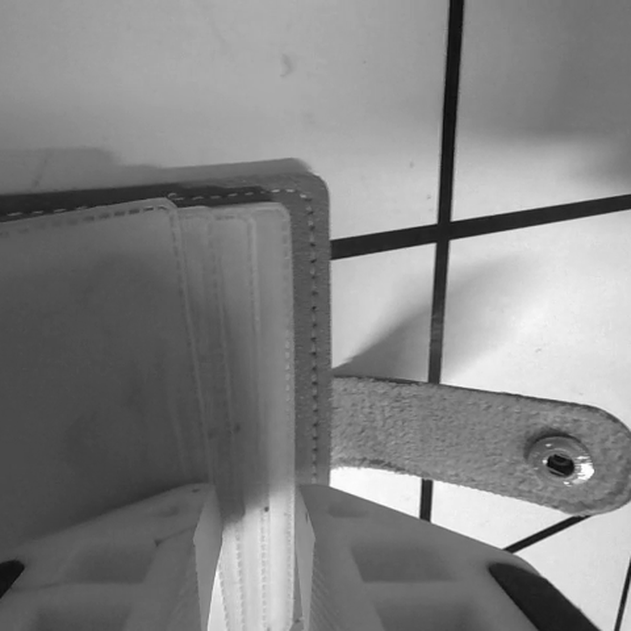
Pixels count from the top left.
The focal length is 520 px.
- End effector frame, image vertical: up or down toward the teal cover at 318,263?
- Up, in the camera frame.
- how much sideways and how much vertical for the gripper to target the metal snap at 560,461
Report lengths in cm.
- 5.6 cm right and 0.7 cm up, then it's aligned.
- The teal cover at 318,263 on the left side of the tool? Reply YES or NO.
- NO
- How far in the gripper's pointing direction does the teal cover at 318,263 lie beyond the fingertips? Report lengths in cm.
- 2.0 cm in the pointing direction.
